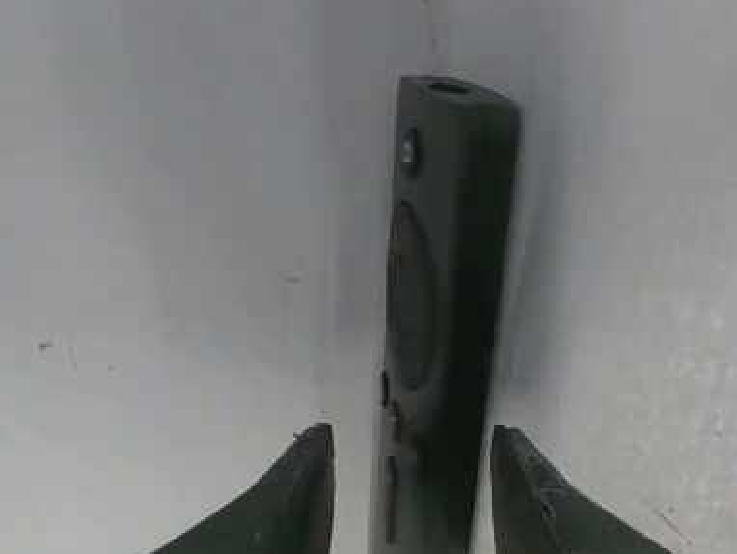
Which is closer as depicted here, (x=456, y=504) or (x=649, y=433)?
(x=456, y=504)

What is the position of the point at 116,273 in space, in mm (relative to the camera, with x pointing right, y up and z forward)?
(-55, 1, 171)

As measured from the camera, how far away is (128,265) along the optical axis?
16.9 centimetres

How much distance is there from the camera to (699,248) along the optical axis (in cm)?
13.9

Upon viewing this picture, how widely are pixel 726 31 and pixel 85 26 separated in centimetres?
11.9

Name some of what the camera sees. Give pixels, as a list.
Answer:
- remote control (436,255)

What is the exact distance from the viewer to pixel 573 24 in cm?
13.3

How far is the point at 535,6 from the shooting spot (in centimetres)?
13.3

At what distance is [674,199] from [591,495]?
0.067 metres

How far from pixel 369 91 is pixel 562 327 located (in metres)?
0.060

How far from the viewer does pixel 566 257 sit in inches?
5.75

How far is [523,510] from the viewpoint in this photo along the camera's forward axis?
102mm

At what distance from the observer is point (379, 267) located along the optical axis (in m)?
0.154

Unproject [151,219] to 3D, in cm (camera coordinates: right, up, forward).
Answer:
(-4.5, 1.2, 16.4)

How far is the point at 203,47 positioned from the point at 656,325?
10.3 centimetres

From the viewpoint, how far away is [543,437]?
0.159m

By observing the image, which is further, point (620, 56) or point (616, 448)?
point (616, 448)

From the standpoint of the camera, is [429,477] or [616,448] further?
[616,448]
